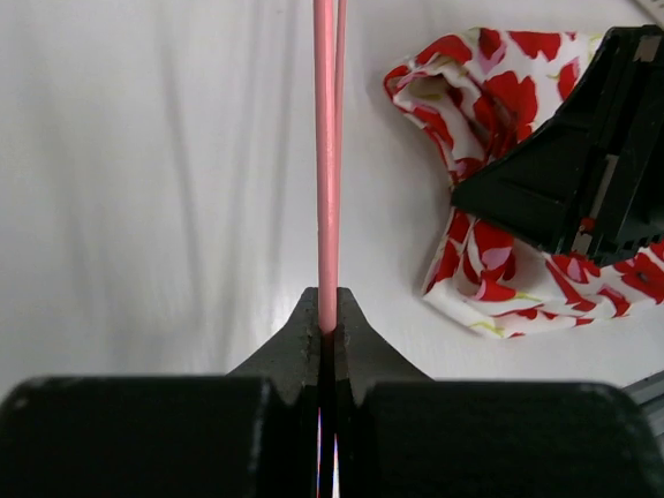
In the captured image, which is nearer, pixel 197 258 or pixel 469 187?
pixel 197 258

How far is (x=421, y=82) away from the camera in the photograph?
264mm

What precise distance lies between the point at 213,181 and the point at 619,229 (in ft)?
0.582

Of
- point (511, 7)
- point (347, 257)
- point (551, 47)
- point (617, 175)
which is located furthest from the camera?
point (511, 7)

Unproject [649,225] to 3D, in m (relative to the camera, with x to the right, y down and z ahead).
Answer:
(0.136, -0.010, 0.190)

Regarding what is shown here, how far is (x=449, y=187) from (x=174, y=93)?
0.165m

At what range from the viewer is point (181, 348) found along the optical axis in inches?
7.66

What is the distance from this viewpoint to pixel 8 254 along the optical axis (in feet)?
0.566

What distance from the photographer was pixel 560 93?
0.987 feet

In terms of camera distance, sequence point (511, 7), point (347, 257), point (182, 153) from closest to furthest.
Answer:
point (182, 153), point (347, 257), point (511, 7)

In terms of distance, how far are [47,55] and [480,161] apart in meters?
0.230

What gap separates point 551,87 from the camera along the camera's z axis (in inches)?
11.64

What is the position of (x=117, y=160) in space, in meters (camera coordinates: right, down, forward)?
(-0.094, -0.039, 0.196)

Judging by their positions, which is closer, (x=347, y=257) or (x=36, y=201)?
(x=36, y=201)

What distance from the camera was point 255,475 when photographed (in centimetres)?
3.3

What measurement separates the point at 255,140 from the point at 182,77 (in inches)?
1.75

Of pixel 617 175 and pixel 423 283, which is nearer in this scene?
pixel 617 175

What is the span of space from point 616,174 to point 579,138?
0.022m

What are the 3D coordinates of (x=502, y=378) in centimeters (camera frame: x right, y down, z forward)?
(10.7, 8.2, 28.3)

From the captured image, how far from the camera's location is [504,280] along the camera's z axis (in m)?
0.259

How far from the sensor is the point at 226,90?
0.224 metres

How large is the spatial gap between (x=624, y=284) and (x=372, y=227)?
0.188 m

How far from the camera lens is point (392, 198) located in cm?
25.8
